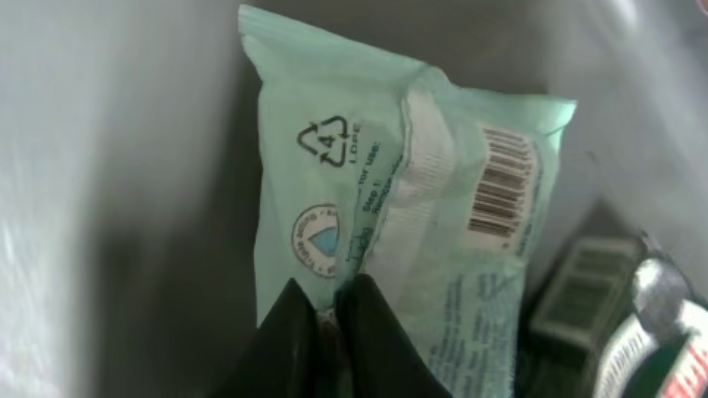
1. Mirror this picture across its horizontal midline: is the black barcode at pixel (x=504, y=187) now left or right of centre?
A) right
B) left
A) right
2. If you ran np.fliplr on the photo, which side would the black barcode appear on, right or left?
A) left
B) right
A) left
